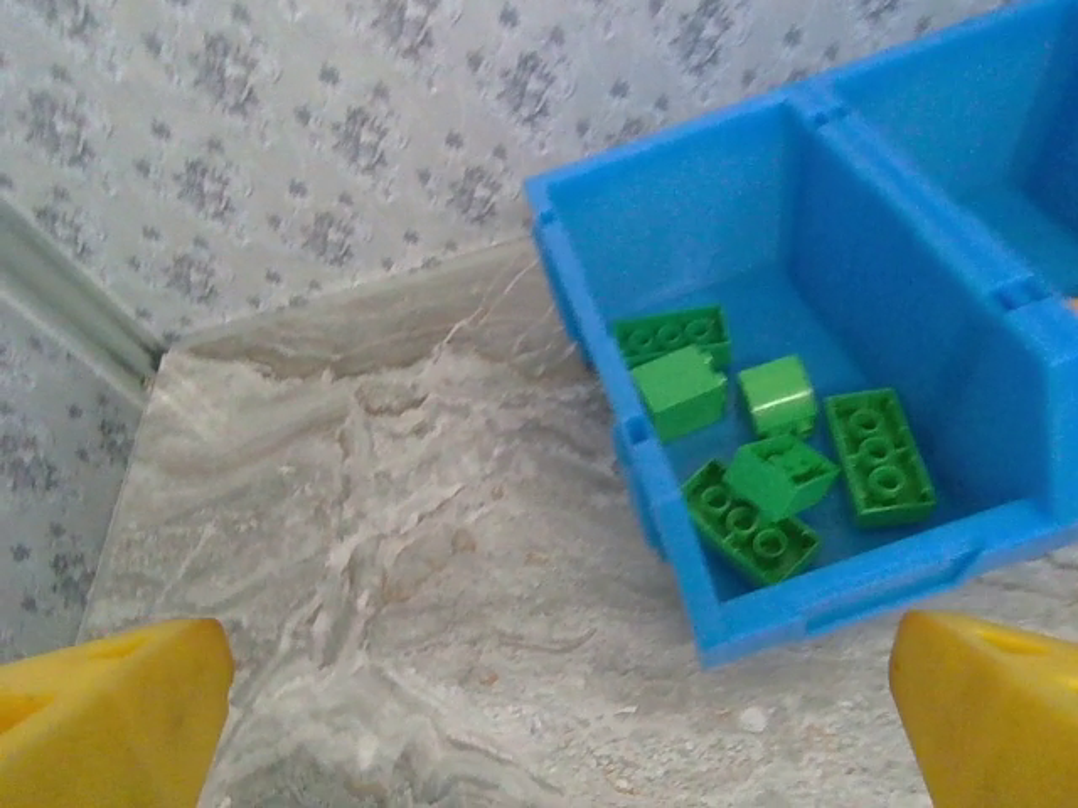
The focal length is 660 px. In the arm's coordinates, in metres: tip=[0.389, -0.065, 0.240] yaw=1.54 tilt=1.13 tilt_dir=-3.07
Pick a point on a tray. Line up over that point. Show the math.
Tray: at (674, 209)
Where the gripper would land: below the image
Gap right in the image ≈ 0.038 m
Gap up in the image ≈ 0.285 m
Image right, in the arm's axes = (cos(yaw), sin(yaw)) = (cos(1.54), sin(1.54)) = (0.031, 1.000)
Image up, in the arm's axes = (-sin(yaw), cos(yaw)) = (-1.000, 0.031)
Move = gap right × image right + gap up × image up = 0.038 × (0.031, 1.000) + 0.285 × (-1.000, 0.031) = (-0.284, 0.047) m
Goal = tip + move = (0.389, -0.065) + (-0.284, 0.047) = (0.105, -0.018) m
Distance to move = √((-0.284)² + 0.047²) = 0.288 m
Lined up before moving (within 0.02 m)? 0.288 ≥ 0.02, so no
